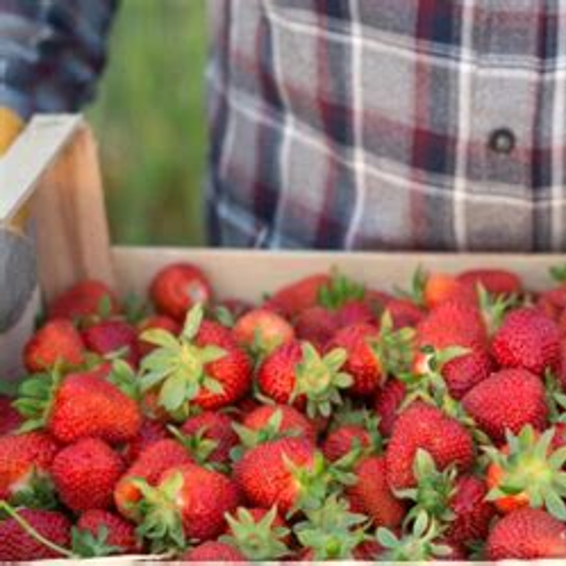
Comparing point (401, 53) and the red strawberry at (85, 408), the smaller distance from the camera belongs to the red strawberry at (85, 408).
In the real scene, the wooden plank at (401, 267) and the red strawberry at (85, 408) are separated by 21.9 cm, point to point.
Between point (87, 35) and point (132, 448), the one lying at greater depth is point (87, 35).
From the viewpoint of this photo, the wooden plank at (401, 267) is 113.3 cm away.
